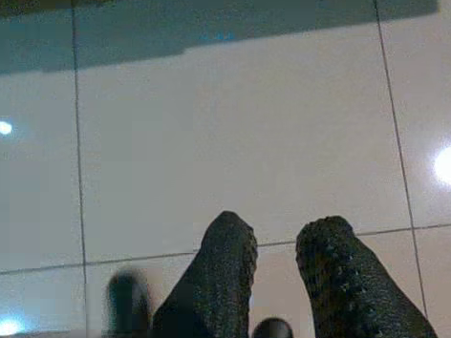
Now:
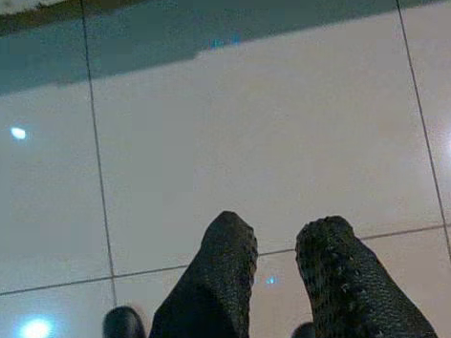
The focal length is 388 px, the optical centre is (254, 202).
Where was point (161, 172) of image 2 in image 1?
[141, 163]
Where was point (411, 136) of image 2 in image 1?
[384, 142]
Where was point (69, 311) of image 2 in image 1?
[39, 296]
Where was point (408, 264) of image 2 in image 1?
hidden
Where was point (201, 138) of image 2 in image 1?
[182, 133]
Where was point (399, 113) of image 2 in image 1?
[374, 119]
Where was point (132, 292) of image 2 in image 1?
[103, 280]
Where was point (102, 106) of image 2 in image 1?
[86, 95]
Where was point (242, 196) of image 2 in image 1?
[218, 191]
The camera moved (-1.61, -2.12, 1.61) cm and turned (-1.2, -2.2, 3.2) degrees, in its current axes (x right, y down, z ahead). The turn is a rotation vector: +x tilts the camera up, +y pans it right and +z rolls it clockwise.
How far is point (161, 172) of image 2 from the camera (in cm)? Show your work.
Match in image 1: (141, 163)
Lens distortion: small
Corrected for the turn = (141, 163) rotated by (1.2, 2.2, -3.2) degrees = (155, 161)
Disparity in y = 161 - 172 = -11 px
Pixels from centre = 161 - 202 = -41 px
Depth = (focal length * move down - pixels from centre * move ahead) / disparity = (388 * (-2.12) - (-41) * 1.61) / (-11) = (-822.56 - (-66.01)) / (-11) = -756.55 / (-11) = 68.8 cm
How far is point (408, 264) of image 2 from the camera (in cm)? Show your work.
Match in image 1: hidden, so can't triangulate
Depth by eye: about 62.6 cm
